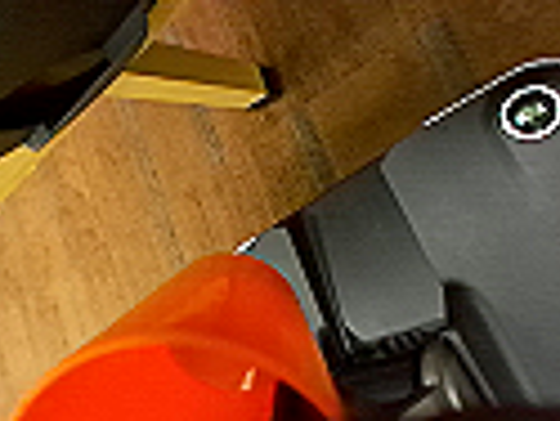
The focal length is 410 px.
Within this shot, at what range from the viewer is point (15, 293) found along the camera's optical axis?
2.185 meters

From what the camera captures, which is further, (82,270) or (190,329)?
(82,270)

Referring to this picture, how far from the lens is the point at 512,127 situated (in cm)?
47.1

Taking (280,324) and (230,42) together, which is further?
(230,42)

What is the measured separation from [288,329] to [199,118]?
1.125m

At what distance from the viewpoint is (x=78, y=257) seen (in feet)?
5.666

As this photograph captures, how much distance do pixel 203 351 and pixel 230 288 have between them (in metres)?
0.028

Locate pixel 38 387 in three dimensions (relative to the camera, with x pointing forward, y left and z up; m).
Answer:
(0.110, 0.069, -0.050)

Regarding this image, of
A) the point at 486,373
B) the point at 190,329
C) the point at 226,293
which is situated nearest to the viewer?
the point at 190,329

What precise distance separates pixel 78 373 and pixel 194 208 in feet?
3.733

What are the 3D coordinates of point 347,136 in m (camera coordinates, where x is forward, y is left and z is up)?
(0.902, -0.146, 0.163)

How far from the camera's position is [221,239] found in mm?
1172

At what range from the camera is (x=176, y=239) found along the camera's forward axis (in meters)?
1.299

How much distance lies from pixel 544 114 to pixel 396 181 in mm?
172

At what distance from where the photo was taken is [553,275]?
0.471 m

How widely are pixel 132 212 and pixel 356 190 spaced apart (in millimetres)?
1028

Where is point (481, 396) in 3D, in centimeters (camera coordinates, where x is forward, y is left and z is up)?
(47.8, -22.8, -21.2)

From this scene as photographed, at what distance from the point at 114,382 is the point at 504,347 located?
1.641 feet

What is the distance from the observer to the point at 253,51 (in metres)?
1.026

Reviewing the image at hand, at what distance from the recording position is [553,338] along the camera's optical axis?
475 mm

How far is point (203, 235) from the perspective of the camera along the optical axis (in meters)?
1.217

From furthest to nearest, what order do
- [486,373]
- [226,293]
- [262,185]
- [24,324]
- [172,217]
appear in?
[24,324] > [172,217] > [262,185] > [486,373] > [226,293]

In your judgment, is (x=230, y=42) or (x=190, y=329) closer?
(x=190, y=329)
